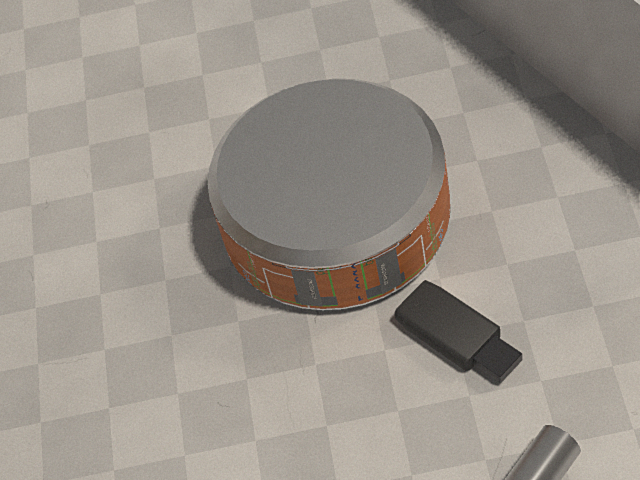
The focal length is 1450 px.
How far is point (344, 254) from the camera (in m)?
0.487
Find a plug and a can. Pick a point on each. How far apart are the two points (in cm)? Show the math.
Plug: pixel (457, 331), depth ≈ 49.2 cm
Can: pixel (331, 193), depth ≈ 50.0 cm
Gap in the image plane ≈ 6.4 cm
Depth gap = 50.0 - 49.2 = 0.8 cm
Straight-line distance = sqrt(gap in the image plane^2 + depth gap^2) = sqrt(6.4^2 + 0.8^2) = 6.4 cm
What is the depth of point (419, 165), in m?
0.502
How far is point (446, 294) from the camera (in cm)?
50.2
